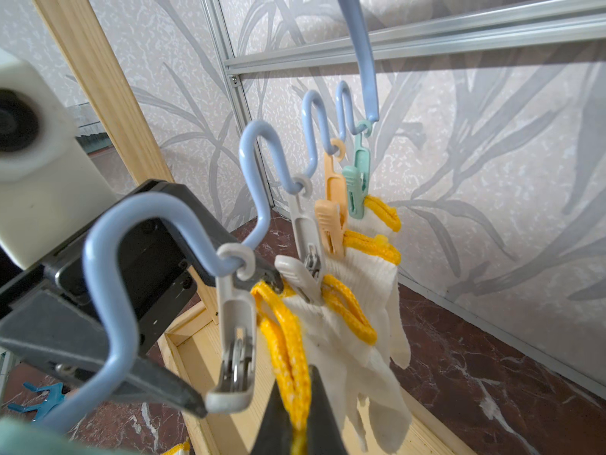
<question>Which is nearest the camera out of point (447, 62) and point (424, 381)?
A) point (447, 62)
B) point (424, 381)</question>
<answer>A)</answer>
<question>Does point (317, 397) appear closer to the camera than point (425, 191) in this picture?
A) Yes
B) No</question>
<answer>A)</answer>
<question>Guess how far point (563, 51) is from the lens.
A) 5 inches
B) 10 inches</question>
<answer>B)</answer>
